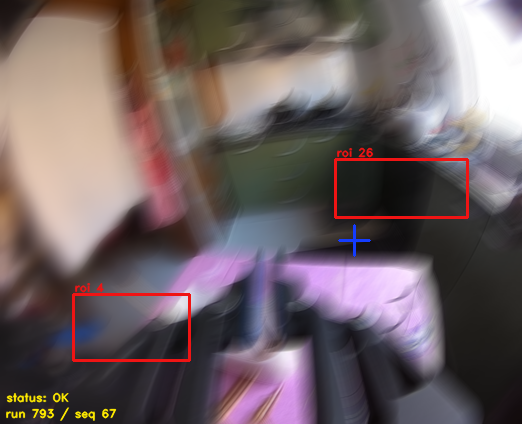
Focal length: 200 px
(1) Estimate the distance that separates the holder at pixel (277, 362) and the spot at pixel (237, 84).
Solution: 217.3 cm
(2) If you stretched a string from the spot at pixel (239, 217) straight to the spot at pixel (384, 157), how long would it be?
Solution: 143.3 cm
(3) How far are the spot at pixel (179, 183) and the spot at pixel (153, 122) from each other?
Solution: 42.5 cm
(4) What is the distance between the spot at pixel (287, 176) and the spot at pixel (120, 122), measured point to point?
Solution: 137.2 cm
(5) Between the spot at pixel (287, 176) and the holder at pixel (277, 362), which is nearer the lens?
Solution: the holder at pixel (277, 362)
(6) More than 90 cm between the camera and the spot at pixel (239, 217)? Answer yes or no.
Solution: yes
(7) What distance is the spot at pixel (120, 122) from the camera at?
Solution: 91.1 cm
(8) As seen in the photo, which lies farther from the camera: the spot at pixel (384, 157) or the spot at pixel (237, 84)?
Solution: the spot at pixel (237, 84)
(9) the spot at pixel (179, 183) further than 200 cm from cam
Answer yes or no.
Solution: no
